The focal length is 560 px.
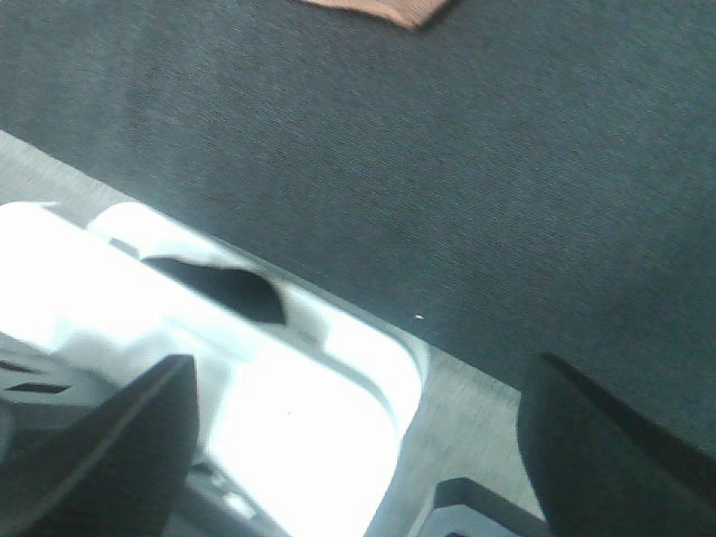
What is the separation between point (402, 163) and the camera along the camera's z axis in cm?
28.8

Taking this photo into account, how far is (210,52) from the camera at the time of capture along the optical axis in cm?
30.8

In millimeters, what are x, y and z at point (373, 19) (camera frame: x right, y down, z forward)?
(7, -116, 285)

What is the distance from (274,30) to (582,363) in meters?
0.231

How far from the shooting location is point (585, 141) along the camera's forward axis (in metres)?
0.266

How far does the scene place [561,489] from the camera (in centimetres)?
10.0

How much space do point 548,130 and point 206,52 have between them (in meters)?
0.186

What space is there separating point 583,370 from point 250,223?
0.189 meters

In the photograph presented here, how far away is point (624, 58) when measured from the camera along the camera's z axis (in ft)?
0.854

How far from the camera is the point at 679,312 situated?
262 mm

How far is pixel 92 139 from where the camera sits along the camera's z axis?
33.1cm

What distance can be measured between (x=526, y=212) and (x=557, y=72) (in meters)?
0.067

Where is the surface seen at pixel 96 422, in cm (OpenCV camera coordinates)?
(-4.0, 2.6, 8.6)

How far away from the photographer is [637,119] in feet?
0.856
